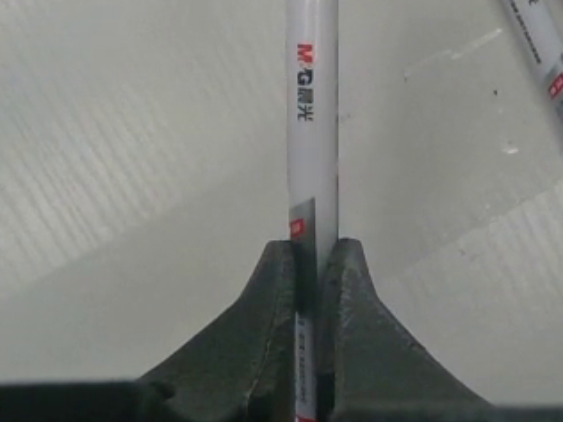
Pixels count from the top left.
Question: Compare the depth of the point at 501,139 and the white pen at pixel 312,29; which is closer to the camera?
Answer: white pen at pixel 312,29

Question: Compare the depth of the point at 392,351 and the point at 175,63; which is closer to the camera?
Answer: point at 392,351

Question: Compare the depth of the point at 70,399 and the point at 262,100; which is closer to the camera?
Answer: point at 70,399

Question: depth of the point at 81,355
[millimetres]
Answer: 211

